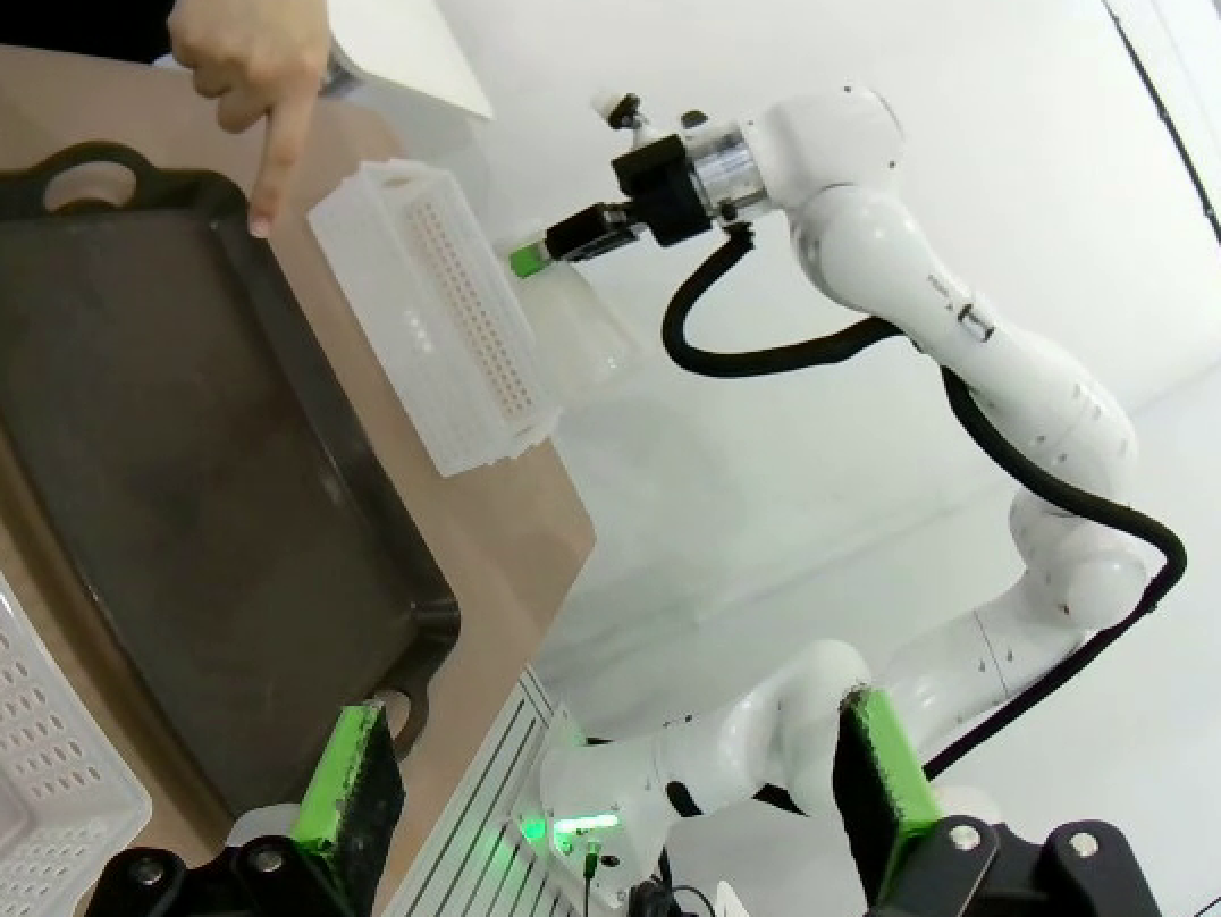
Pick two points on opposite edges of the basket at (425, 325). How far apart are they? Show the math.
Actual span ≈ 28.7 cm
Edge pixels: (363, 165), (516, 456)
Span in the image = √((516 − 363)² + (456 − 165)²) = 329 px
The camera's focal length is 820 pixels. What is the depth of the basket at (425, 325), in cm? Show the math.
Distance from the camera = focal length × actual span ÷ span in the image = 820 × 28.7 ÷ 329 = 71.5 cm
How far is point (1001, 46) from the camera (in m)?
1.179
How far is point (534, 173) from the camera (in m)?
1.433
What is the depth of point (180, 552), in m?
0.410
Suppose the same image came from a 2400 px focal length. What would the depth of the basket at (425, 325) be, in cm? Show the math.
Distance from the camera = focal length × actual span ÷ span in the image = 2400 × 28.7 ÷ 329 = 209.4 cm
